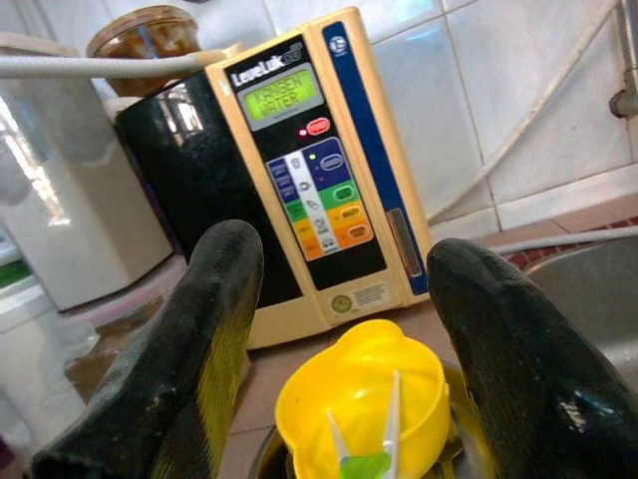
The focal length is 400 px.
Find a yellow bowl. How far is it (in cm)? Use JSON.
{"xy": [346, 379], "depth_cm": 29.4}
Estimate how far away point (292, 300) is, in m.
0.400
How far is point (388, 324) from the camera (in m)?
0.302
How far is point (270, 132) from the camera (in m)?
0.354
